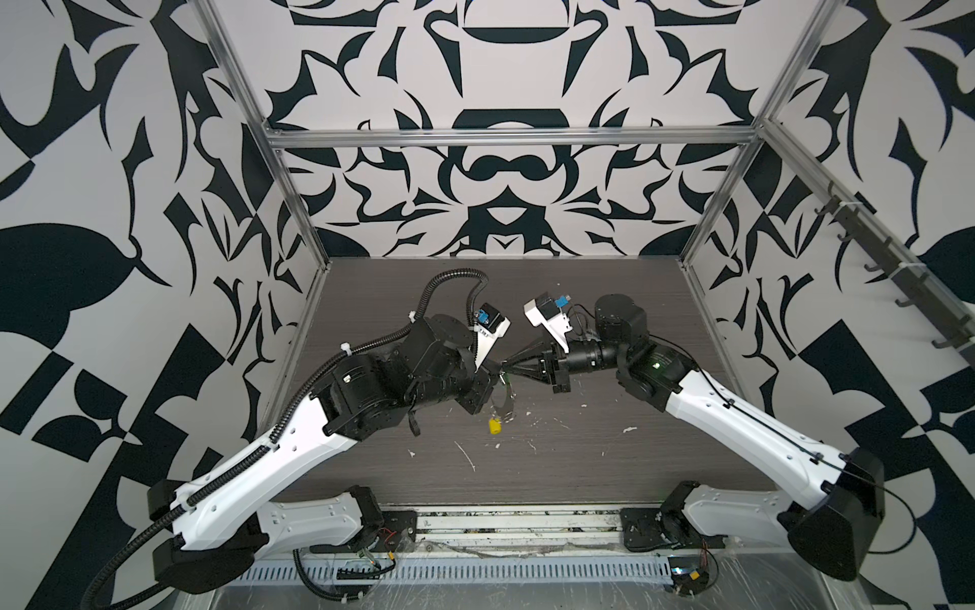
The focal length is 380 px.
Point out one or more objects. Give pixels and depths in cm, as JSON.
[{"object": "white slotted cable duct", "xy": [644, 566], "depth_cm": 71.8}]
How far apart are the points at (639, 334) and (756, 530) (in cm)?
30.8
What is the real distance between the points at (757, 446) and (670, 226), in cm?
87.5
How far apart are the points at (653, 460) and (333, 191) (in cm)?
106.4
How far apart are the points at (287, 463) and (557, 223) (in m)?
0.978
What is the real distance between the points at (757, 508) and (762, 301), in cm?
58.9
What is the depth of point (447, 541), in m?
0.743
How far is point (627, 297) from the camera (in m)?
0.560
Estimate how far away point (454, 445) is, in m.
0.861
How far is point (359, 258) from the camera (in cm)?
126.5
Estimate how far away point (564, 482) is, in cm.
81.5
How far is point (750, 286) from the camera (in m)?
0.988
